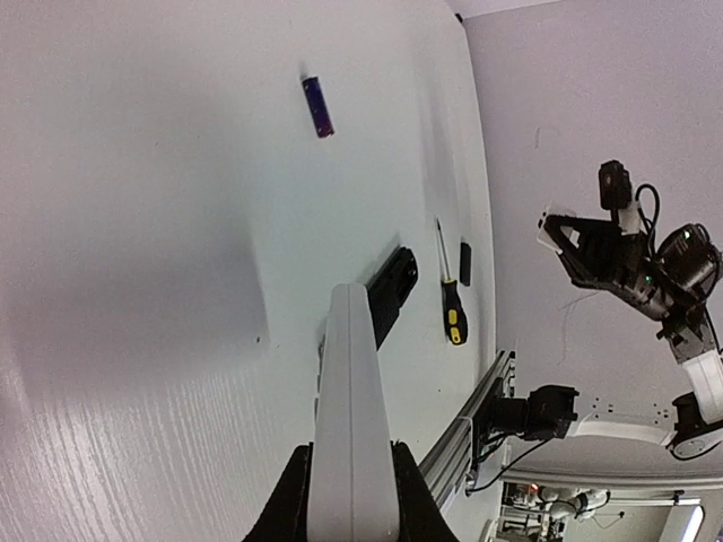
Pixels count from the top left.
Please report the distance between the lens and the spot at (475,452).
0.53 m
Of the spot at (581,399) and the spot at (186,68), which one is farther from the camera?
the spot at (581,399)
in the picture how much farther away the spot at (252,239) is than the spot at (158,81)
0.05 m
In terms of depth, which comes first from the camera: the spot at (491,404) or the spot at (289,70)?
the spot at (289,70)
If I drew a straight line from the spot at (186,68) to the spot at (581,399), how long would it be?
0.67 m
